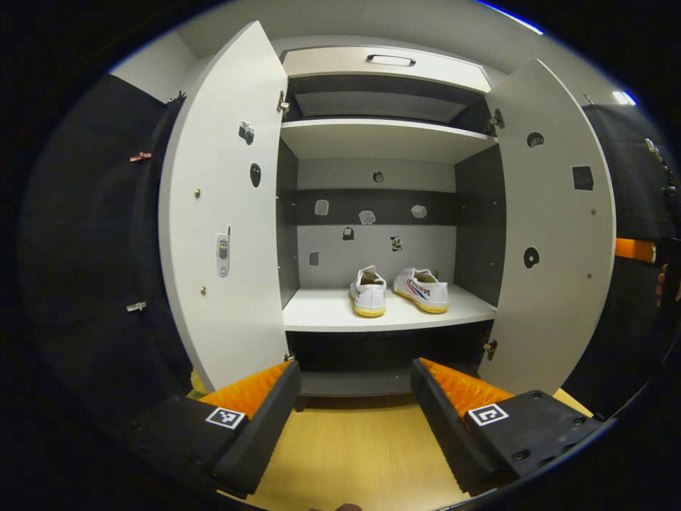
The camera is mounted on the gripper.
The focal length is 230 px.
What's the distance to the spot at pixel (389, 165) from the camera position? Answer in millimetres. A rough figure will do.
656
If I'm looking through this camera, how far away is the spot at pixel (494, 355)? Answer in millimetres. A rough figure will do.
377
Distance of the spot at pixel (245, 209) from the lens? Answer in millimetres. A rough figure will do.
270
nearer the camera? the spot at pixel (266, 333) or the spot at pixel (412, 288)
spot at pixel (266, 333)
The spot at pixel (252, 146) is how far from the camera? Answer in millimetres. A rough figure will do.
266
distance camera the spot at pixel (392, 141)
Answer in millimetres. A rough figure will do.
490
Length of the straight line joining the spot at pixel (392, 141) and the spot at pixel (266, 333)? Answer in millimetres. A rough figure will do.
550
